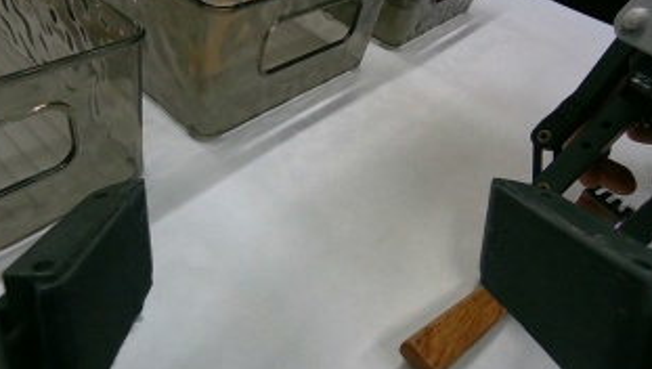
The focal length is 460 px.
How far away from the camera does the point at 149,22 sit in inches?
8.39

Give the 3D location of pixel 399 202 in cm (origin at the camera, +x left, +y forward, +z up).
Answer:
(-3.8, 24.6, -0.9)

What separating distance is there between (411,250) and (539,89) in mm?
226

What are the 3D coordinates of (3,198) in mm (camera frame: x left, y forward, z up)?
(115, 151, -5)

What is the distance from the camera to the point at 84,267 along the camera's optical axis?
0.067 metres

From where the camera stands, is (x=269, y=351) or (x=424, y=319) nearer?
(x=269, y=351)

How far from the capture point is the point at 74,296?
0.211 feet

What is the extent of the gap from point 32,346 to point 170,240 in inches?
5.13

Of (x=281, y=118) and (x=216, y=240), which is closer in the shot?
(x=216, y=240)

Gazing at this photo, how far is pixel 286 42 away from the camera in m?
0.327

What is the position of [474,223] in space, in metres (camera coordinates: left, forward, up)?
(-0.078, 0.250, -0.020)

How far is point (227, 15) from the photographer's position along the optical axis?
187 millimetres

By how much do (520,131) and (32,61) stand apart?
0.314 metres

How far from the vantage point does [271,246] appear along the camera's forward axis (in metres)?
0.204

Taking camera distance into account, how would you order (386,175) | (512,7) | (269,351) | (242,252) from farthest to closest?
(512,7)
(386,175)
(242,252)
(269,351)

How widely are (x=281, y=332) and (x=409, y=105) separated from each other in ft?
0.618

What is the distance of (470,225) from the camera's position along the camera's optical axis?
247 millimetres

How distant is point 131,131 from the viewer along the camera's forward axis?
0.184 metres

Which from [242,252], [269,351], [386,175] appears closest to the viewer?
[269,351]

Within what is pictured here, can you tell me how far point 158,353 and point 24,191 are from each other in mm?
77

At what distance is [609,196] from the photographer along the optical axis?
227 mm

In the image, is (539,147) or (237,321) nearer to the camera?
(237,321)

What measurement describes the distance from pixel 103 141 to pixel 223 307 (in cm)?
8.1
